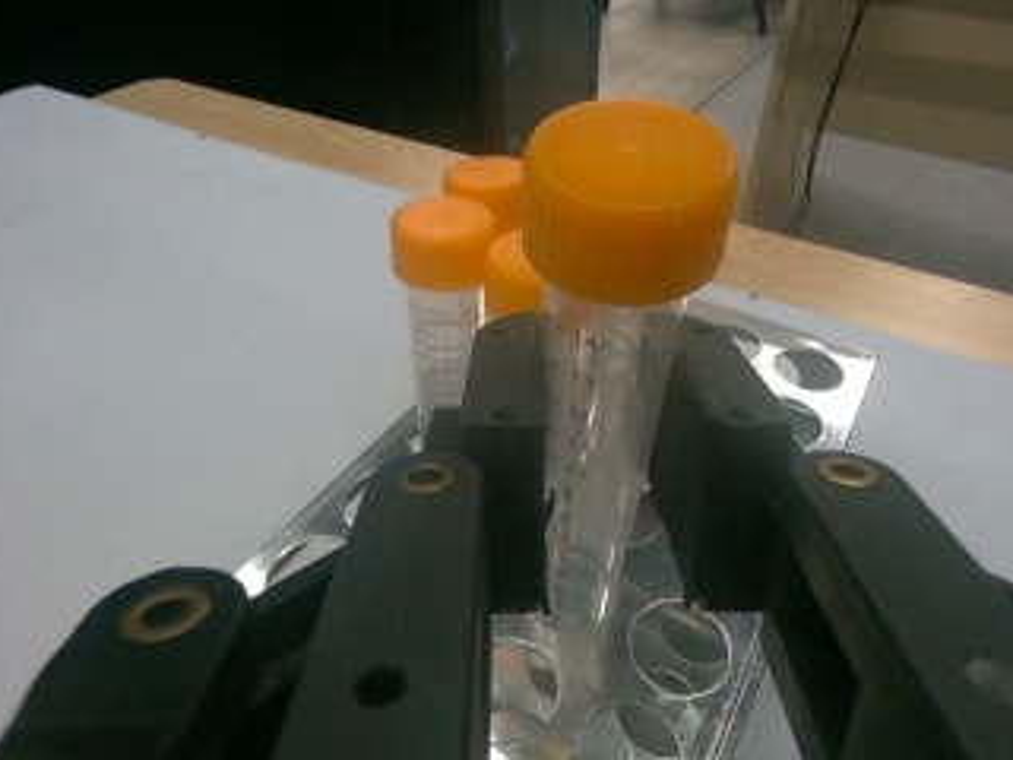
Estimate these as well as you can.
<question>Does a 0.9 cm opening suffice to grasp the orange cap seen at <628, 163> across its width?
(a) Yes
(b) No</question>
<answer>b</answer>
